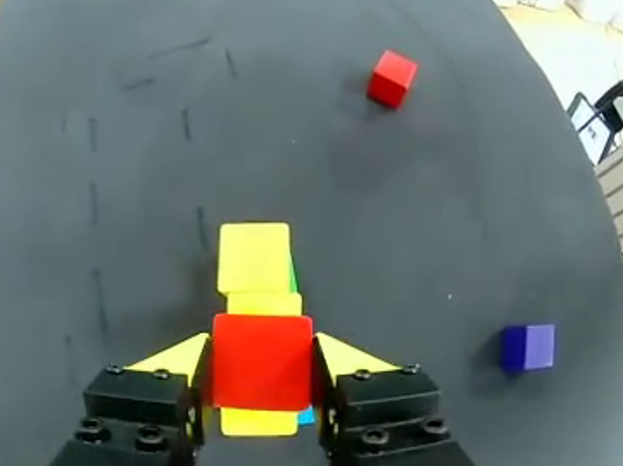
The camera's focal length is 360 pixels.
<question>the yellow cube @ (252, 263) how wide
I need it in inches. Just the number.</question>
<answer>1.2</answer>
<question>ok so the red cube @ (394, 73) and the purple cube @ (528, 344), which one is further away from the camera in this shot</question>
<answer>red cube</answer>
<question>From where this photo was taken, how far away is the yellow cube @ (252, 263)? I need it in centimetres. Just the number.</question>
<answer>15.2</answer>
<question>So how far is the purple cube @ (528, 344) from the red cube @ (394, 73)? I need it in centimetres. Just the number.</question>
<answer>22.4</answer>
